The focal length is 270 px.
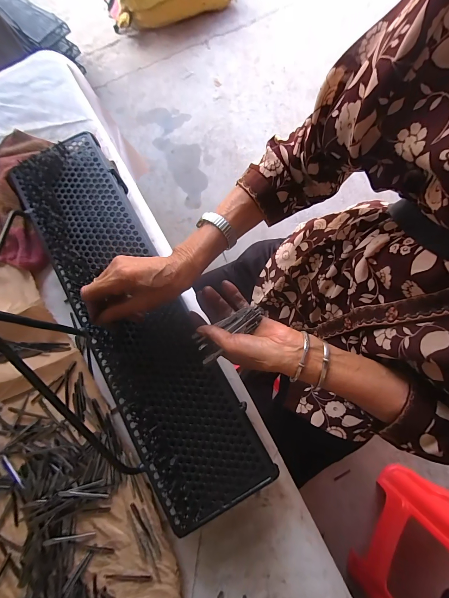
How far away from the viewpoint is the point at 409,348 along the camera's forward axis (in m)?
0.25

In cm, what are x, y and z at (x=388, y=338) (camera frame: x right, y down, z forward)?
(18.0, 4.4, 28.1)

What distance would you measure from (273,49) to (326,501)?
2266 millimetres

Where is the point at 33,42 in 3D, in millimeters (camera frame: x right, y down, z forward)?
(-843, -1144, 1276)

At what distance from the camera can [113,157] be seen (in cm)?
55.8

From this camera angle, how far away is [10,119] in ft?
1.94

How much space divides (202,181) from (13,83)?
73.8 cm

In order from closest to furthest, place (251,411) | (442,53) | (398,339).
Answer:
(442,53)
(398,339)
(251,411)

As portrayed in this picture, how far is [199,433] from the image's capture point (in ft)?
1.16

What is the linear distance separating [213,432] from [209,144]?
4.322ft

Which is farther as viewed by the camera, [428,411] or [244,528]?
[244,528]

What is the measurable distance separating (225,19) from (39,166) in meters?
1.86

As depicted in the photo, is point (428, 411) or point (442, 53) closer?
point (442, 53)

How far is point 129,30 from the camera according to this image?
1.54m

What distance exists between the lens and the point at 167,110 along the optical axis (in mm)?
1397

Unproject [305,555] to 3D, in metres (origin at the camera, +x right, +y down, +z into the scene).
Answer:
(0.118, 0.369, 0.365)

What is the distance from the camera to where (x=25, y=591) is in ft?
1.23

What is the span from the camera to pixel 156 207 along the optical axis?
1218 millimetres

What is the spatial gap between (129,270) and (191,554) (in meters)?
0.41

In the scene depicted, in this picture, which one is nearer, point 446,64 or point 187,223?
point 446,64

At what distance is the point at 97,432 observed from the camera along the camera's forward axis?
1.365 ft

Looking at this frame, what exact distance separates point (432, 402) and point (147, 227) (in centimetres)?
49.8

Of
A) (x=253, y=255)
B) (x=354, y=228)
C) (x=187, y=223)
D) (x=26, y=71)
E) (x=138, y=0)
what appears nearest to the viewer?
(x=354, y=228)
